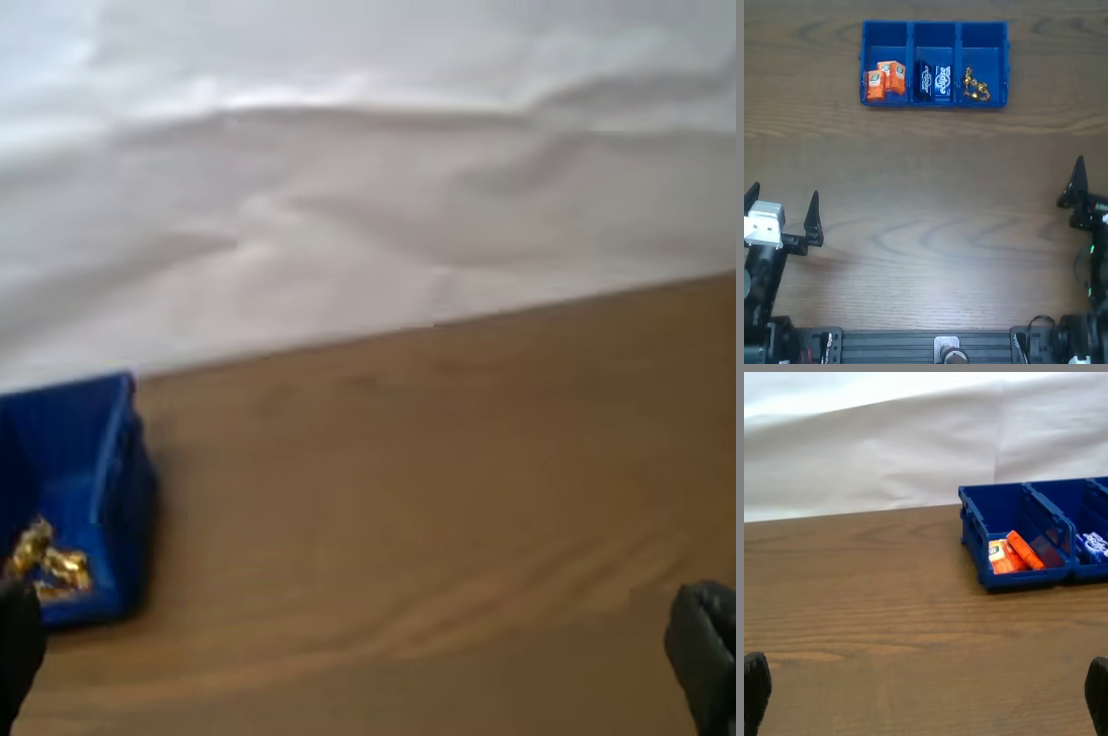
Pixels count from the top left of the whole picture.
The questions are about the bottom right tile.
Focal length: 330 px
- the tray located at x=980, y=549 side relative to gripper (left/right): Right.
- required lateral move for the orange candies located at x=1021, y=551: Right.
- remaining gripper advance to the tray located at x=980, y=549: 29.1 centimetres.
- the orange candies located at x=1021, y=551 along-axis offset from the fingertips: 30.2 centimetres.
